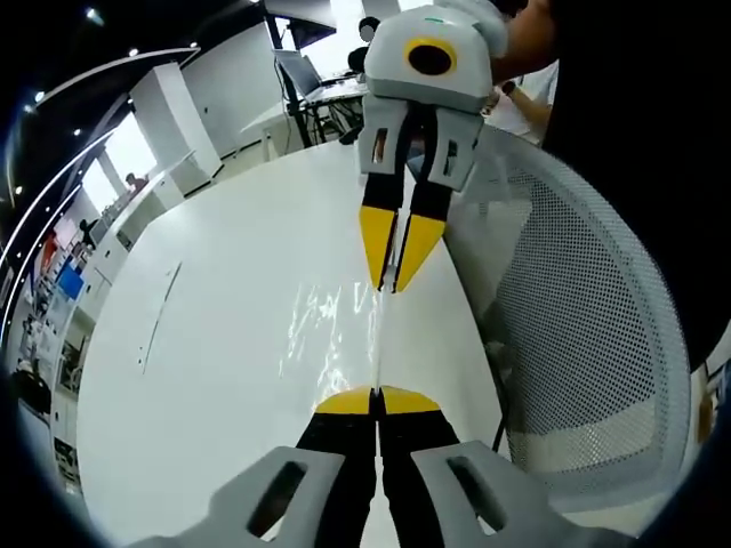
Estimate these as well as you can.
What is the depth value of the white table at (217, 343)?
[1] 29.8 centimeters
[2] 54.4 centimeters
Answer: [1] 29.8 centimeters
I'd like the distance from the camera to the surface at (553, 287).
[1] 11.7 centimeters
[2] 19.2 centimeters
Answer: [2] 19.2 centimeters
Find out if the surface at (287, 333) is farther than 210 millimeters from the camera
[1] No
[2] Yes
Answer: [2] Yes
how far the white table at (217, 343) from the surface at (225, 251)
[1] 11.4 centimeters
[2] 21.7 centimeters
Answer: [2] 21.7 centimeters
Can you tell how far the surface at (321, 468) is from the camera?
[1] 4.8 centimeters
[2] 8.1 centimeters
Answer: [1] 4.8 centimeters
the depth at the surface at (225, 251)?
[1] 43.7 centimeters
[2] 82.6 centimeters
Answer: [1] 43.7 centimeters
